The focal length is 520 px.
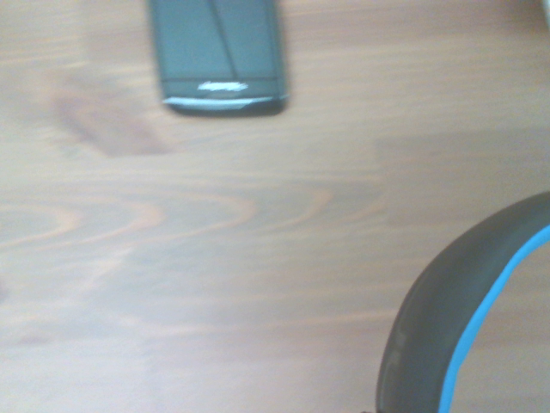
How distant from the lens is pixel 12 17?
0.901 ft

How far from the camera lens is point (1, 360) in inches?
10.27

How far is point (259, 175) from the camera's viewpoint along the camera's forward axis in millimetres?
274
